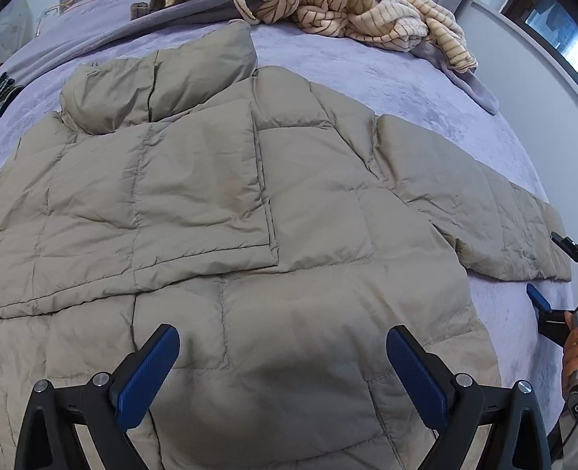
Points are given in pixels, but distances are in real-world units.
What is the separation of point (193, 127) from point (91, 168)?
90 millimetres

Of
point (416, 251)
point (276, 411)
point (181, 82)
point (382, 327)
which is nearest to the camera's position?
point (276, 411)

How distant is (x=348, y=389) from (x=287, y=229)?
107 millimetres

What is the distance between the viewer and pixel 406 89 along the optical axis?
1.030 feet

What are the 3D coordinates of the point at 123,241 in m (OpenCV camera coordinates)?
(-0.111, 0.002, 0.142)

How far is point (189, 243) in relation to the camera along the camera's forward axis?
15.5 centimetres

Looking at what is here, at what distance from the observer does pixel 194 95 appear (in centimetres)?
19.5

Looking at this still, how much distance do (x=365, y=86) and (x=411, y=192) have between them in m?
0.20

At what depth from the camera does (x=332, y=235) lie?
6.34 inches

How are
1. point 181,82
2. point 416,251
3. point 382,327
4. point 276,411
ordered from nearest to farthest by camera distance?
point 276,411, point 382,327, point 416,251, point 181,82

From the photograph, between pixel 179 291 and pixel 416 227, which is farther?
pixel 416 227

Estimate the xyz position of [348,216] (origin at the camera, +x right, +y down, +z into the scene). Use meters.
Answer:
(0.040, -0.013, 0.169)

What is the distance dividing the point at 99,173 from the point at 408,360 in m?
0.23

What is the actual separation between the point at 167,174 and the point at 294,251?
10.6 cm

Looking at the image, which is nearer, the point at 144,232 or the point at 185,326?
the point at 185,326

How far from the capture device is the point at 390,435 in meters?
0.11

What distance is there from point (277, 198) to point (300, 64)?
245 millimetres

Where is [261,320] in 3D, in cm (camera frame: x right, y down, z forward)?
(-1.5, 4.7, 13.3)

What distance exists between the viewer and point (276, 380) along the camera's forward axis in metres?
0.12

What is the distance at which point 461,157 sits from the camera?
9.40 inches

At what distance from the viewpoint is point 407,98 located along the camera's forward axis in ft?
1.00

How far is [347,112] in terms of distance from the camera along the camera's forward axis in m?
0.22

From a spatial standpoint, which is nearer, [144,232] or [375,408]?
[375,408]
